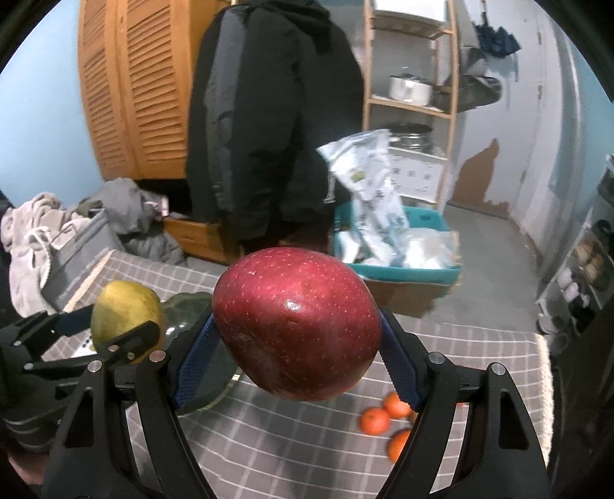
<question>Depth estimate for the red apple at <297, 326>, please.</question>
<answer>~7.8 centimeters</answer>
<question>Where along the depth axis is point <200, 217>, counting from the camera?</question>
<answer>~73.2 centimeters</answer>
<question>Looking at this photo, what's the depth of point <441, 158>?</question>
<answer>~60.7 centimeters</answer>
